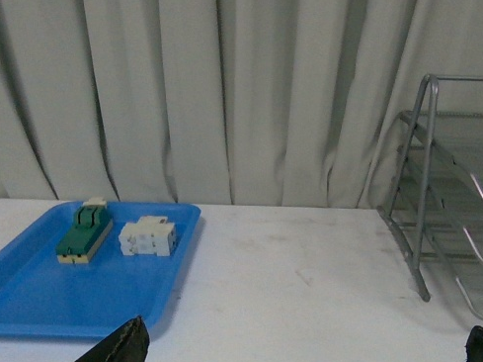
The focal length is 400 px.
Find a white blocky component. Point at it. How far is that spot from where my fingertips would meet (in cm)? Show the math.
Where the fingertips would meet: at (300, 322), depth ≈ 10.2 cm
White blocky component: at (148, 237), depth ≈ 60.0 cm
Ahead = object depth - fingertip depth = 60.0 - 10.2 = 49.8 cm
Right of the fingertips ≈ -18.7 cm
Down from the fingertips ≈ -2.3 cm
Straight-line distance = sqrt(ahead^2 + right^2 + down^2) = sqrt(49.8^2 + (-18.7)^2 + (-2.3)^2) = 53.2 cm
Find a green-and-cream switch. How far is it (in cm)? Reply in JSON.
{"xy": [84, 233], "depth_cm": 60.8}
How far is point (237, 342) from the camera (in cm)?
46.1
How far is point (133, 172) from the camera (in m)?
0.74
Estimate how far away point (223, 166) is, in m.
0.73
